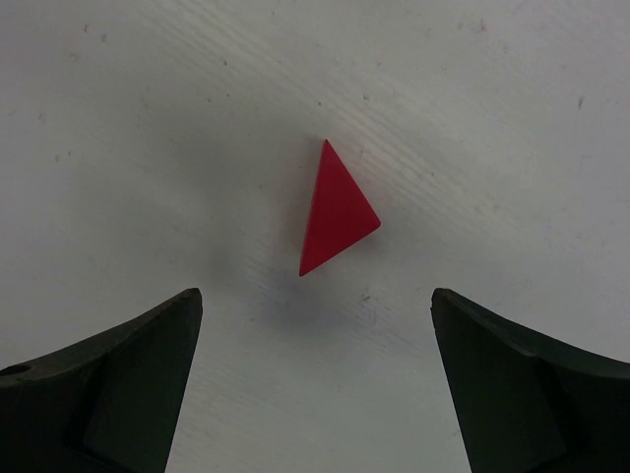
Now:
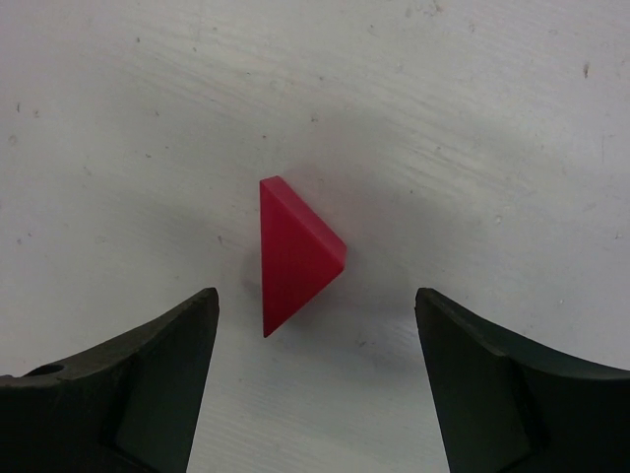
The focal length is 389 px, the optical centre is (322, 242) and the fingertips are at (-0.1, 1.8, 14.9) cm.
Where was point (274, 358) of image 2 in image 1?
[287, 300]
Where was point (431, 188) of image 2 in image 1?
[448, 173]
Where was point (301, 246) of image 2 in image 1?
[347, 202]
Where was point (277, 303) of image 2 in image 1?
[315, 248]
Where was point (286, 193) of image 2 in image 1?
[337, 157]
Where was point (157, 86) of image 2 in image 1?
[231, 38]
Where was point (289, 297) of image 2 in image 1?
[327, 245]
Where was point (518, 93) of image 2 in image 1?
[529, 110]
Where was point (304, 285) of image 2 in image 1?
[342, 235]
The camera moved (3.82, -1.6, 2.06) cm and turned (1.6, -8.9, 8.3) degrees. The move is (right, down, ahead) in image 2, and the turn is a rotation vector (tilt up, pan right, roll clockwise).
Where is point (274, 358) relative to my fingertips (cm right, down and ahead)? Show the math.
Same point in image 1: (287, 300)
Lens distortion: small
With the camera's turn undone = (287, 300) rotated by (-1.6, 8.9, -8.3) degrees = (357, 311)
Parallax in x = 357 - 274 = 83 px
Pixels from centre = 357 - 322 = 35 px
Depth = (focal length * move right - pixels from centre * move ahead) / parallax = (389 * 3.82 - 35 * 2.06) / 83 = (1485.98 - 72.1) / 83 = 1413.88 / 83 = 17.0 cm
Right of the camera = (x - centre x) * depth / focal length = (274 - 322) * 17.0 / 389 = -2.1 cm
Down from the camera = (y - centre y) * depth / focal length = (358 - 242) * 17.0 / 389 = 5.1 cm
From the fingertips = (right, down, depth) - fingertips = (-2.1, 5.1, 17.0) - (-0.1, 1.8, 14.9) = (-2.0, 3.3, 2.1) cm
If I closed now, would that point be between the fingertips? no
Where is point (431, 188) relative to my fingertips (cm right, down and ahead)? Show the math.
Same point in image 1: (448, 173)
Lens distortion: small
With the camera's turn undone = (448, 173) rotated by (-1.6, 8.9, -8.3) degrees = (506, 157)
Parallax in x = 506 - 431 = 75 px
Pixels from centre = 506 - 322 = 184 px
Depth = (focal length * move right - pixels from centre * move ahead) / parallax = (389 * 3.82 - 184 * 2.06) / 75 = (1485.98 - 379.04) / 75 = 1106.94 / 75 = 14.8 cm
Right of the camera = (x - centre x) * depth / focal length = (431 - 322) * 14.8 / 389 = 4.1 cm
Down from the camera = (y - centre y) * depth / focal length = (188 - 242) * 14.8 / 389 = -2.1 cm
From the fingertips = (right, down, depth) - fingertips = (4.1, -2.1, 14.8) - (-0.1, 1.8, 14.9) = (4.2, -3.9, -0.1) cm
If I closed now, would that point be between the fingertips? no
